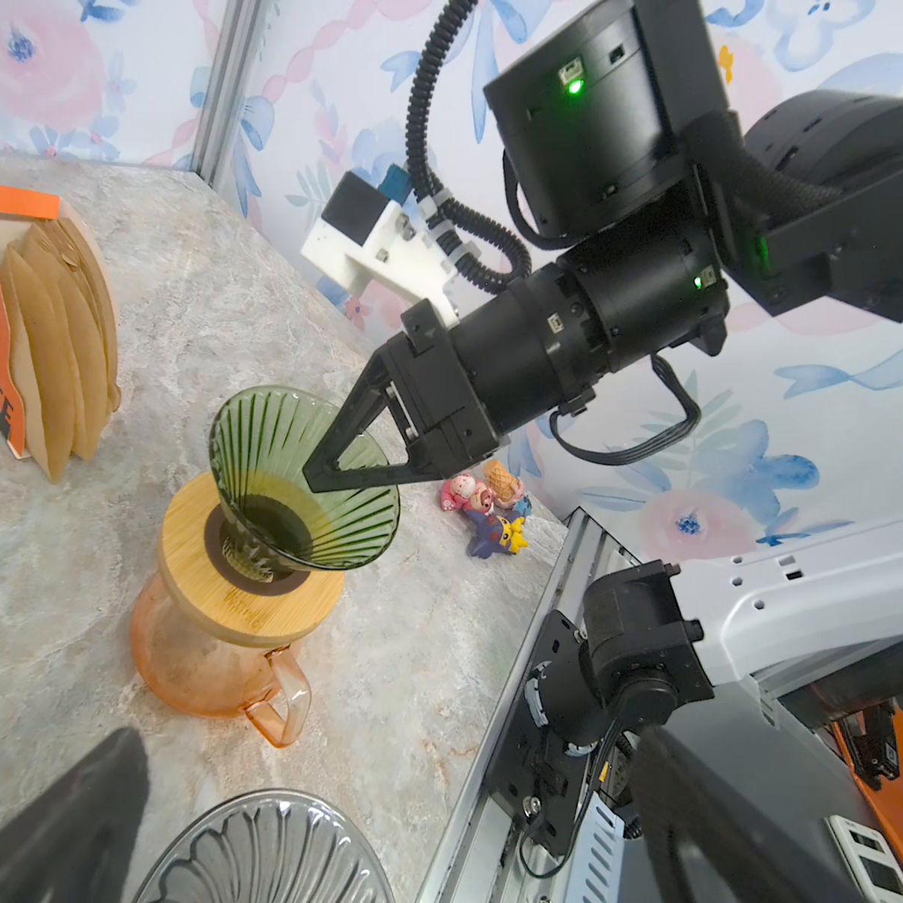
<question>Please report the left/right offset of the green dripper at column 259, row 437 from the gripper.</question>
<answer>Left: 6.5 cm.</answer>
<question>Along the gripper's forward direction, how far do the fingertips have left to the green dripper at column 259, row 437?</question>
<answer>16.9 cm.</answer>
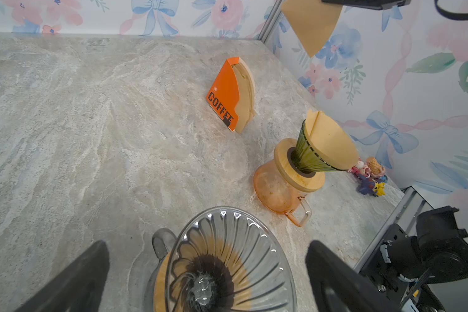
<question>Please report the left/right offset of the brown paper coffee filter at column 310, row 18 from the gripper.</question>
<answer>Right: 16.9 cm.</answer>
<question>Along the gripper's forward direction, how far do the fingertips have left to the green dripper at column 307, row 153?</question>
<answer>21.5 cm.</answer>
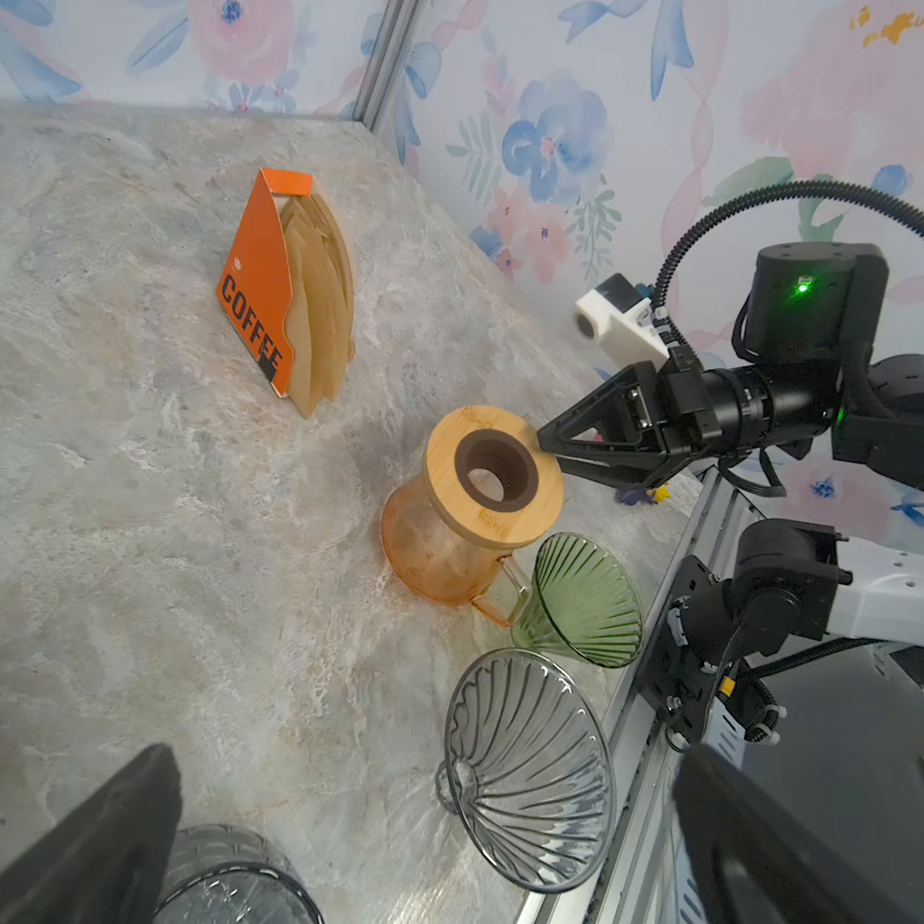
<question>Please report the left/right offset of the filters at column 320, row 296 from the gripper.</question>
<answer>Left: 8.2 cm.</answer>
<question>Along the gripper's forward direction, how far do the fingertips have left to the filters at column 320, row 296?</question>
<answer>35.1 cm.</answer>
